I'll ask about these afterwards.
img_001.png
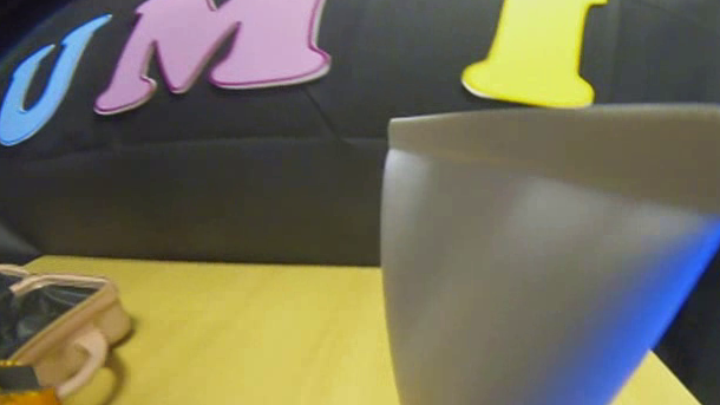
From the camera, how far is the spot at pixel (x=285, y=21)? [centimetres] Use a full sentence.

The spot at pixel (x=285, y=21) sits 42.1 centimeters from the camera.

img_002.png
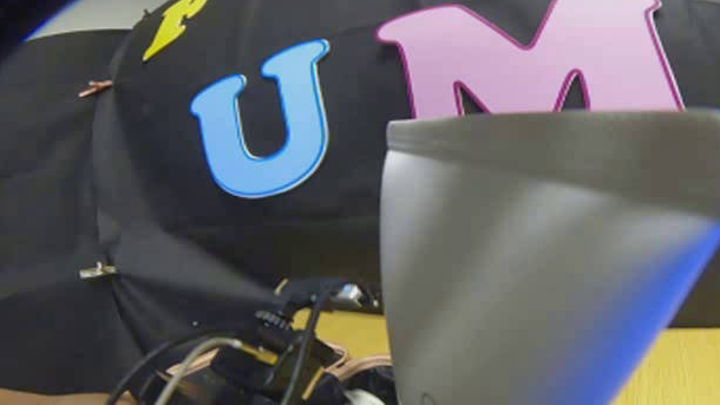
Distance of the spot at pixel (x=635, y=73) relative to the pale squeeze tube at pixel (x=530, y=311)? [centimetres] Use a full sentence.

In the real scene, the pale squeeze tube at pixel (x=530, y=311) and the spot at pixel (x=635, y=73) are separated by 43.3 centimeters, point to point.

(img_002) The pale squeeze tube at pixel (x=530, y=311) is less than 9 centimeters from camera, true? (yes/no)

Yes.

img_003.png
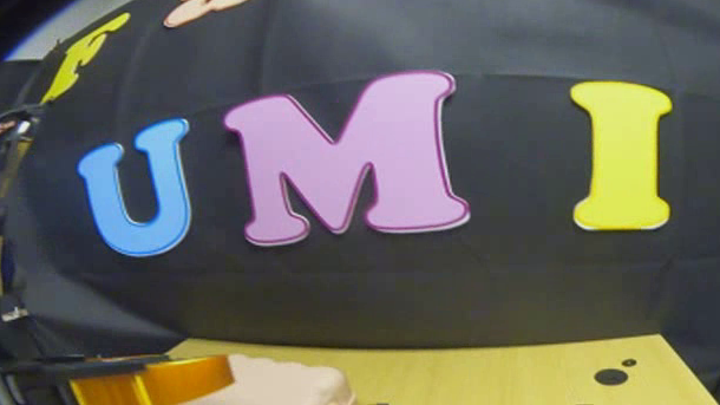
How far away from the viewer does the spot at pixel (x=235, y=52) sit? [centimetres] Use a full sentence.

In camera coordinates, the spot at pixel (x=235, y=52) has a depth of 62.3 centimeters.

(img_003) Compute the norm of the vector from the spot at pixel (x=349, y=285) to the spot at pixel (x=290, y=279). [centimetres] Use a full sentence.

The real-world distance between the spot at pixel (x=349, y=285) and the spot at pixel (x=290, y=279) is approximately 11.1 centimeters.

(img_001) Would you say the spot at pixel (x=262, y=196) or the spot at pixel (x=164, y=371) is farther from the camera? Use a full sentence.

When the spot at pixel (x=262, y=196) and the spot at pixel (x=164, y=371) are compared by camera distance, the farther is the spot at pixel (x=262, y=196).

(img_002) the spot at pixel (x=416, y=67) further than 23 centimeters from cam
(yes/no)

Yes.

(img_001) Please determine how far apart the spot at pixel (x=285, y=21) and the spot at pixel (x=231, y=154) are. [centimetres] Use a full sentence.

Measured in 3D, the distance from the spot at pixel (x=285, y=21) to the spot at pixel (x=231, y=154) is 20.2 centimeters.

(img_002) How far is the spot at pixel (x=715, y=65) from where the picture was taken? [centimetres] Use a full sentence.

Along the camera's viewing axis, the spot at pixel (x=715, y=65) is 25.5 centimeters out.

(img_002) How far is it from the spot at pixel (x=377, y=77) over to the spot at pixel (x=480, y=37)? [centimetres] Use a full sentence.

As the crow flies, the spot at pixel (x=377, y=77) to the spot at pixel (x=480, y=37) is 15.7 centimeters.

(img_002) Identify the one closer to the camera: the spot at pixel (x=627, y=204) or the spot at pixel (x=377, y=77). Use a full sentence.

Of the spot at pixel (x=627, y=204) and the spot at pixel (x=377, y=77), nearest the camera position is the spot at pixel (x=627, y=204).

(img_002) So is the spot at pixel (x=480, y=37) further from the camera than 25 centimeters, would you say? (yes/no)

Yes.

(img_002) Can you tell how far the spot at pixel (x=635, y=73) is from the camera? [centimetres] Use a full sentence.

The estimated depth of the spot at pixel (x=635, y=73) from the camera is 31.8 centimeters.

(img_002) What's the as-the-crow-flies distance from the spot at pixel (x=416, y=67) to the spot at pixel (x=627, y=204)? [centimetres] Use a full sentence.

The spot at pixel (x=416, y=67) and the spot at pixel (x=627, y=204) sit about 48.5 centimeters from each other.

